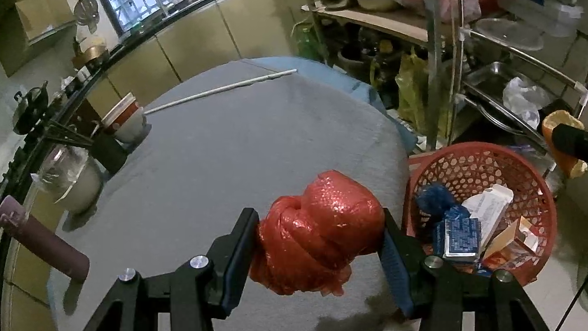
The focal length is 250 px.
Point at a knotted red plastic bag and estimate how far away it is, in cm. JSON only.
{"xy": [312, 235], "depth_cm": 9.4}
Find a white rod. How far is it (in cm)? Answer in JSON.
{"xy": [276, 74], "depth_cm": 53.2}
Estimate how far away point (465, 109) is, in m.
0.744
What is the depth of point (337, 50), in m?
1.145
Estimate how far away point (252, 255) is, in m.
0.096
